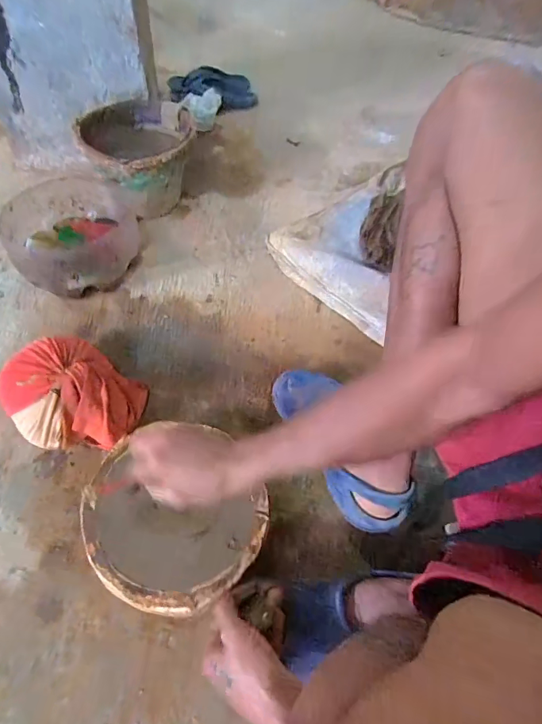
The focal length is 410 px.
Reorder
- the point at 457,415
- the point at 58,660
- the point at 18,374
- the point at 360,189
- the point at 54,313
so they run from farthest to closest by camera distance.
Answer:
the point at 360,189 → the point at 54,313 → the point at 18,374 → the point at 58,660 → the point at 457,415

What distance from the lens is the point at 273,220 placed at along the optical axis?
94.5cm

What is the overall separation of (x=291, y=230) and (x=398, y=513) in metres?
0.628

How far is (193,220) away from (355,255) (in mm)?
361

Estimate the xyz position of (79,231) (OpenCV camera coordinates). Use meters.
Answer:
(-0.416, -0.279, 0.847)

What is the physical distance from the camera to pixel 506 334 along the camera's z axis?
0.324 meters

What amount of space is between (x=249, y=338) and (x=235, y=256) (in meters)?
0.241

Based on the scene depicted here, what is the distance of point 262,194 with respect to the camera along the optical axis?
3.197 ft

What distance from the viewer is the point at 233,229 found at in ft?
3.022

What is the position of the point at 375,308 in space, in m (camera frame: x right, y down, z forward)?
(0.182, -0.098, 0.804)

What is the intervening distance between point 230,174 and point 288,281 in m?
0.362

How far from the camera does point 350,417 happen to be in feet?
1.324

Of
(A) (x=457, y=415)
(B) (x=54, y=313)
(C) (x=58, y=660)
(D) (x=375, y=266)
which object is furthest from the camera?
(D) (x=375, y=266)

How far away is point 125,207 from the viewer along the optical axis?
0.889 metres

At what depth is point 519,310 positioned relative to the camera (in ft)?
1.033

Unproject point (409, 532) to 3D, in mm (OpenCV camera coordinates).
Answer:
(190, 244, 610)

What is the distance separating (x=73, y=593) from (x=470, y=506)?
46.8cm

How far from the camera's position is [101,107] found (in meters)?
0.906

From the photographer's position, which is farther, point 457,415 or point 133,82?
point 133,82

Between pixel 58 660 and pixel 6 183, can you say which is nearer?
pixel 58 660

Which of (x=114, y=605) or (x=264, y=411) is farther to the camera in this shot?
(x=264, y=411)

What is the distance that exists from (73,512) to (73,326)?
373 millimetres

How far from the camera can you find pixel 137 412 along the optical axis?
59.4 cm
